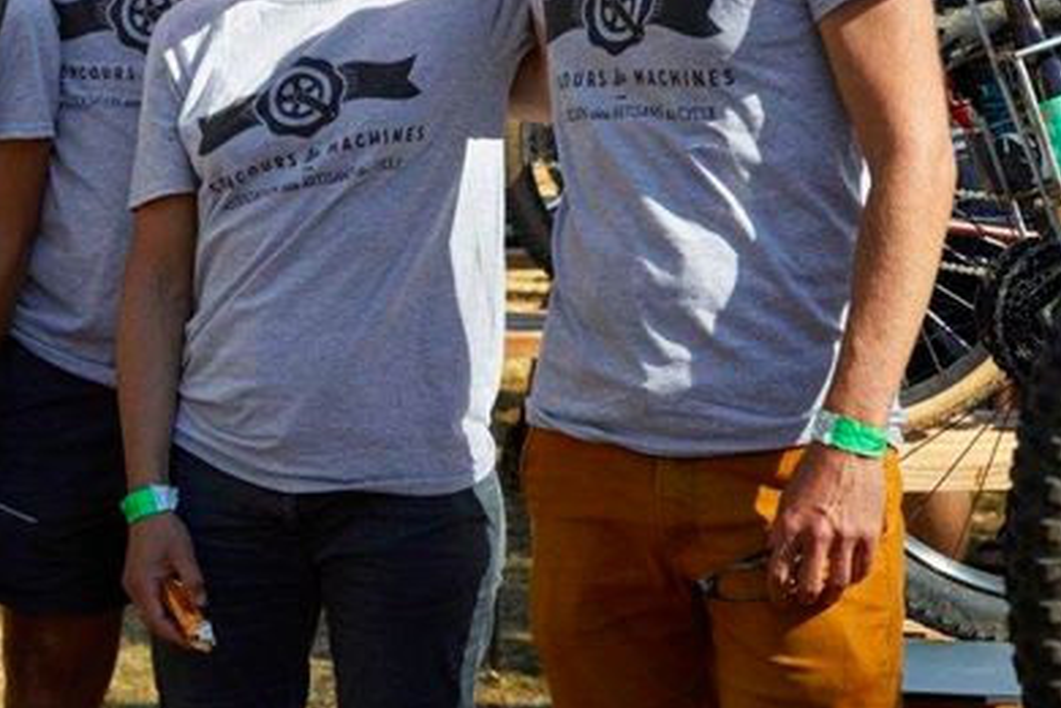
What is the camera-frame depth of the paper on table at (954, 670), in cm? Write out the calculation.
Edges: (903, 667), (1016, 674)
Real size across the view ≈ 17.1 cm
Apparent size = √((1016 − 903)² + (674 − 667)²) = 113 px
Focal length ≈ 2070 px
Depth = focal length × real size / apparent size = 2070 × 17.1 / 113 = 313.2 cm
